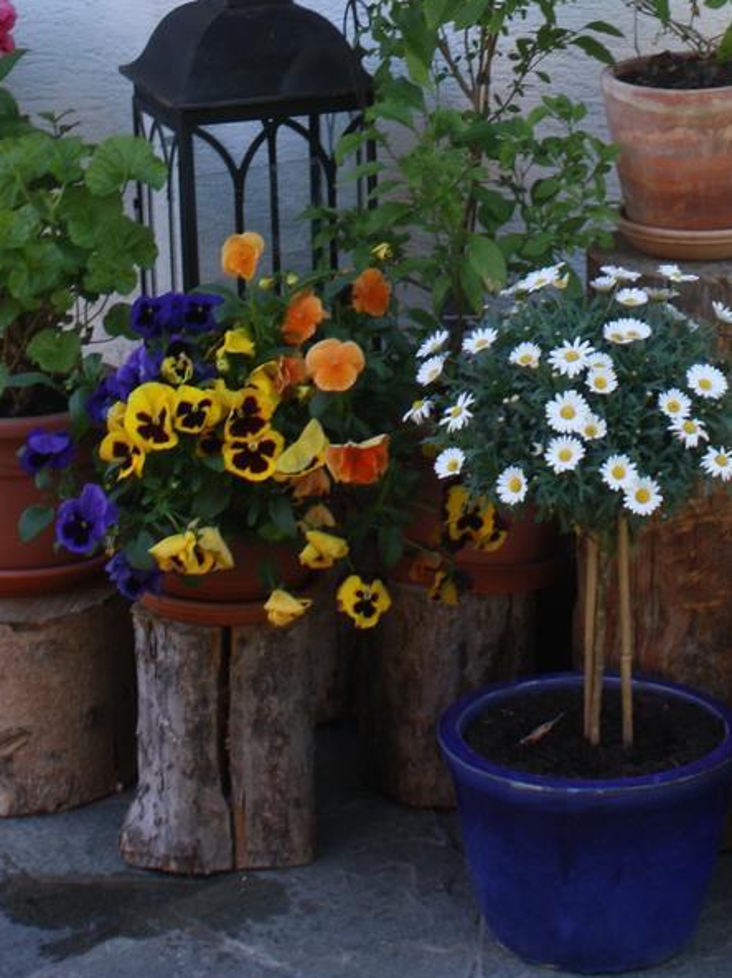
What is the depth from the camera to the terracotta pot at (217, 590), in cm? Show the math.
Edges: (153, 615), (293, 551)
Real size across the view ≈ 25.5 cm
Size in the image = √((293 − 153)² + (615 − 551)²) = 154 px
Focal length ≈ 2120 px
Depth = focal length × real size ÷ size in the image = 2120 × 25.5 ÷ 154 = 351.0 cm
